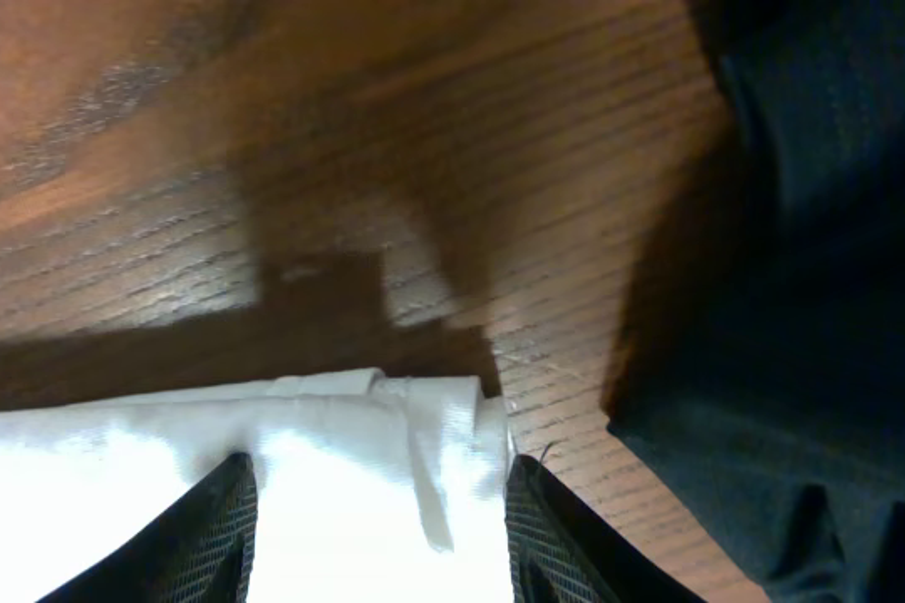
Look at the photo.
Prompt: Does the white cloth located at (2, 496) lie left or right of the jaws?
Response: left

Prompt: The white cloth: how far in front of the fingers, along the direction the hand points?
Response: 1.6cm

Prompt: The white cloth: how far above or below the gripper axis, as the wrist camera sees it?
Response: down: 1.7cm

